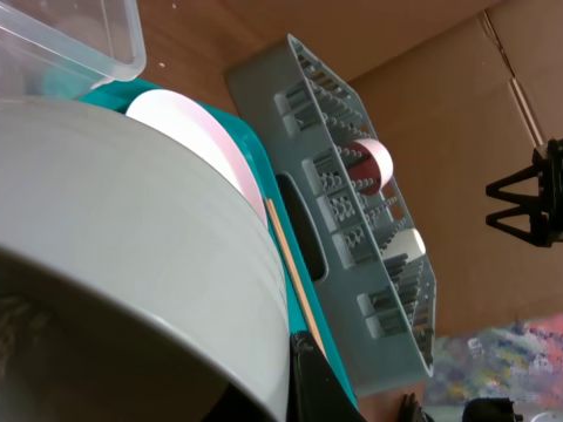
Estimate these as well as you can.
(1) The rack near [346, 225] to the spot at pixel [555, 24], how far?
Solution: 84.1 centimeters
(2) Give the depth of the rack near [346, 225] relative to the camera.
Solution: 49.2 centimeters
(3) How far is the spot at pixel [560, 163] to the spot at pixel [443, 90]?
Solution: 61.9 centimeters
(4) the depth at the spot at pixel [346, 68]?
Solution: 101.6 centimeters
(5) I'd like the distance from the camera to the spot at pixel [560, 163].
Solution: 45.9 centimeters
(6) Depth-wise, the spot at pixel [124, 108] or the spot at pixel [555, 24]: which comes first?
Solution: the spot at pixel [124, 108]
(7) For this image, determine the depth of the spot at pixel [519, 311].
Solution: 99.0 centimeters
